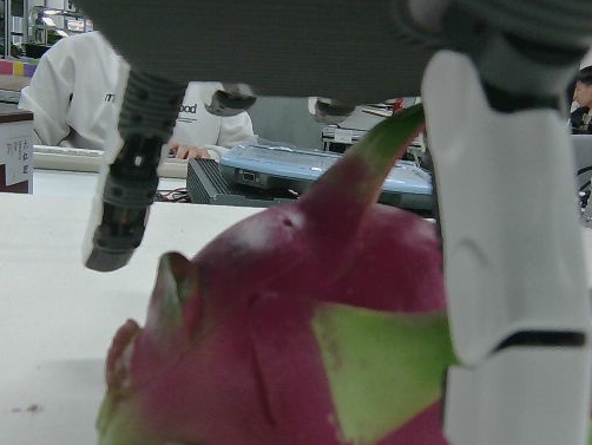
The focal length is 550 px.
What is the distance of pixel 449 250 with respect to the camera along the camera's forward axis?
0.073 meters

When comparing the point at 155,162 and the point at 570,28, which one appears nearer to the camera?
the point at 570,28

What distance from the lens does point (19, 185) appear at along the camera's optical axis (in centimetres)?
60.3

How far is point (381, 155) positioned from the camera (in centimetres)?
11.9

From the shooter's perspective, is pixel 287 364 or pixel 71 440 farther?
pixel 71 440

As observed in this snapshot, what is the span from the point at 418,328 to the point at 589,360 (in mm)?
38

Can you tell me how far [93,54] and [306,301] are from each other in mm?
1384

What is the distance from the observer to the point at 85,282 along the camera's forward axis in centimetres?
31.9

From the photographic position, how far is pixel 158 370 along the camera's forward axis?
110mm

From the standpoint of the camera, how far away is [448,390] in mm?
76

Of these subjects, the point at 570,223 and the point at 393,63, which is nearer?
the point at 570,223

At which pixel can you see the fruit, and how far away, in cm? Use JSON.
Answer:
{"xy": [281, 373], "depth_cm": 10.1}

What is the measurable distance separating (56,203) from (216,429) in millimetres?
404

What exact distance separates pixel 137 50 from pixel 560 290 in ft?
0.248

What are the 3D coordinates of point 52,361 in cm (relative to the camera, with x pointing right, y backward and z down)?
(-10.8, -23.8, 6.2)

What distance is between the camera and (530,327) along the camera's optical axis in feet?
0.216

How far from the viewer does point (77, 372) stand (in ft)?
0.764

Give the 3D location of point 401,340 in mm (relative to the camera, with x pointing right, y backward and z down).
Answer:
(19, -101, 22)
